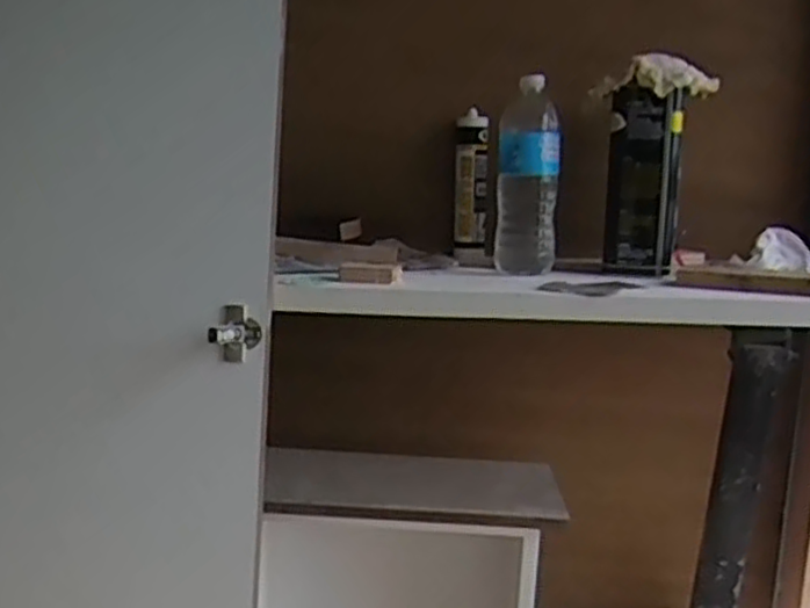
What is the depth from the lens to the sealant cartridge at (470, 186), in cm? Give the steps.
Opposite edges: (471, 106), (470, 265)
Real span across the line of sight ≈ 23.9 cm
Apparent span = sqrt((471 - 470)^2 + (265 - 106)^2) = 159 px
Focal length ≈ 820 px
Distance from the camera = focal length * real span / apparent span = 820 * 23.9 / 159 = 123.3 cm
